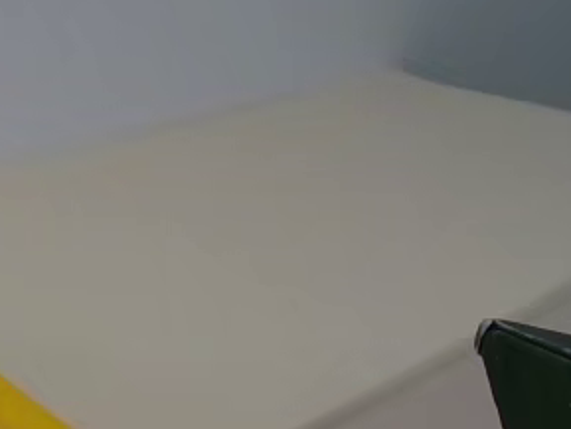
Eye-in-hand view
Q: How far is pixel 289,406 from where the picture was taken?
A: around 0.331 m
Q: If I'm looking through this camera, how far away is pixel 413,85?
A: around 0.870 m
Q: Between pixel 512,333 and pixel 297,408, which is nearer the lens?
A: pixel 512,333
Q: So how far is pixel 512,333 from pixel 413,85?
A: around 0.790 m
